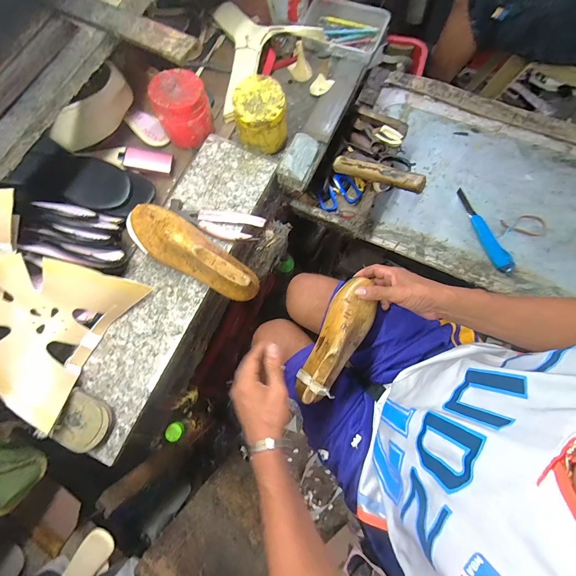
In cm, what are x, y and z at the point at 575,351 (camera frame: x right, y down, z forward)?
(27.5, 6.0, 28.6)

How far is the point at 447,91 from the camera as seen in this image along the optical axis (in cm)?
79.0

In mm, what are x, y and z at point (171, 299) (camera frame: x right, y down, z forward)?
(-197, 20, 509)

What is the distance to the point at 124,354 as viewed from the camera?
0.49 m

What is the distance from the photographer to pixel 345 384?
21.16 inches

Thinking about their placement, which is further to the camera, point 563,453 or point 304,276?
point 304,276

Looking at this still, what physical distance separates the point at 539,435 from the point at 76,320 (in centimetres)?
58.4

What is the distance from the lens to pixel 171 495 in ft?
3.05

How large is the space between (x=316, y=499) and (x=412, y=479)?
0.77m

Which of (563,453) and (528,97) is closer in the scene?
(563,453)

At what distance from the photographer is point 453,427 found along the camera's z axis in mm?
326

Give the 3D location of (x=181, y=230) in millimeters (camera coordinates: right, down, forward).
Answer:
(-163, -89, 460)

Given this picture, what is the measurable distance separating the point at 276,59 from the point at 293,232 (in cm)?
46.0

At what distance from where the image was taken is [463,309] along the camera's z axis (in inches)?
18.29

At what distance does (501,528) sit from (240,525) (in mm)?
696

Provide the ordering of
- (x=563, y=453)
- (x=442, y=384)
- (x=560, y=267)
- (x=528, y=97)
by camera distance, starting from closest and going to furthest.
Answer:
(x=563, y=453) < (x=442, y=384) < (x=560, y=267) < (x=528, y=97)

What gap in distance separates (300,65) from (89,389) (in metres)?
0.74

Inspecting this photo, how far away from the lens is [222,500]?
0.76 metres

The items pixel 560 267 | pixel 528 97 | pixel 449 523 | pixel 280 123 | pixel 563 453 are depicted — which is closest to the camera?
pixel 563 453

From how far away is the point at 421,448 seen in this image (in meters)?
0.37

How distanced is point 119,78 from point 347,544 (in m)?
1.33

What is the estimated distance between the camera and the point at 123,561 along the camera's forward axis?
532 mm

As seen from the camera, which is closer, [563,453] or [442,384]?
[563,453]
